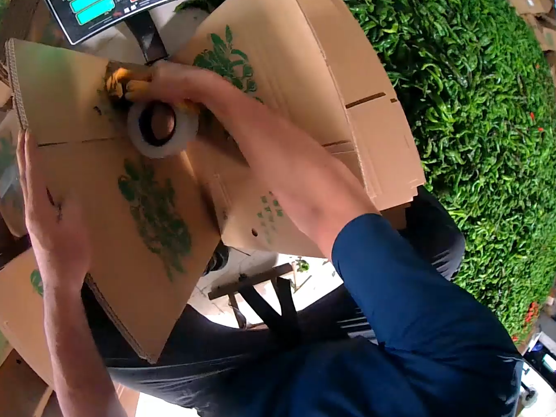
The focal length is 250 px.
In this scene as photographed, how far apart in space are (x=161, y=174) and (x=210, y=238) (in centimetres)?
20.0

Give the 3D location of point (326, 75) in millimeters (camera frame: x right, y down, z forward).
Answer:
(65, -166, 279)

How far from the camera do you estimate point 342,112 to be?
0.967 ft

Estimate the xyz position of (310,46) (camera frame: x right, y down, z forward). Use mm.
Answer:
(48, -205, 270)

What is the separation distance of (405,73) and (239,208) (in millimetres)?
633

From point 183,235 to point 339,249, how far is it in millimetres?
291

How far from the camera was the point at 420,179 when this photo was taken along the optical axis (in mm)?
451

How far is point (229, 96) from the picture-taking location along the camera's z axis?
285 millimetres

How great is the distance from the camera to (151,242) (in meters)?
0.330

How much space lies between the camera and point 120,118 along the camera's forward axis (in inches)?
12.87

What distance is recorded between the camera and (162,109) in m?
0.375

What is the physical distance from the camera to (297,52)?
28.5 cm

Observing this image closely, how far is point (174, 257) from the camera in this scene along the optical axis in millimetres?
375

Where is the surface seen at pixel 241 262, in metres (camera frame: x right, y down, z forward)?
(-0.109, 0.163, 0.741)

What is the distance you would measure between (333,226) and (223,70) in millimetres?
307

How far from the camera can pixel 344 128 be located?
0.302 meters
